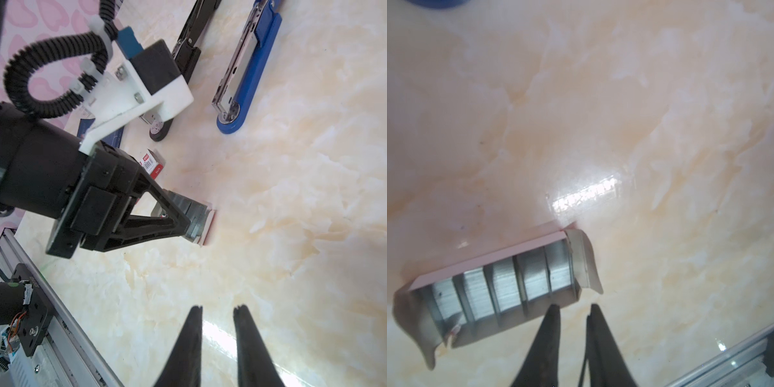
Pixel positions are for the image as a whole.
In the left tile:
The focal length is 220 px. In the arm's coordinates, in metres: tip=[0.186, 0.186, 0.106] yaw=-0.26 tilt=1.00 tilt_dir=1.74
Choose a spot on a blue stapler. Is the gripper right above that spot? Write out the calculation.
Blue stapler: at (258, 60)
Where the gripper would land: (283, 306)
Gap right in the picture ≈ 0.005 m, after correcting for the viewing angle (in raw pixels, the point is left of the landing spot)
Gap up in the picture ≈ 0.247 m
Picture right, in the arm's axes = (cos(yaw), sin(yaw)) = (cos(-0.26), sin(-0.26)) = (0.966, -0.257)
Picture up, in the arm's axes = (-sin(yaw), cos(yaw)) = (0.257, 0.966)
Move = gap right · picture right + gap up · picture up = 0.005 · (0.966, -0.257) + 0.247 · (0.257, 0.966) = (0.068, 0.237) m
Goal = tip + move = (0.186, 0.186) + (0.068, 0.237) = (0.254, 0.423) m
Length of the move = √(0.068² + 0.237²) = 0.247 m
Lined up (within 0.02 m)? 0.247 ≥ 0.02, so no
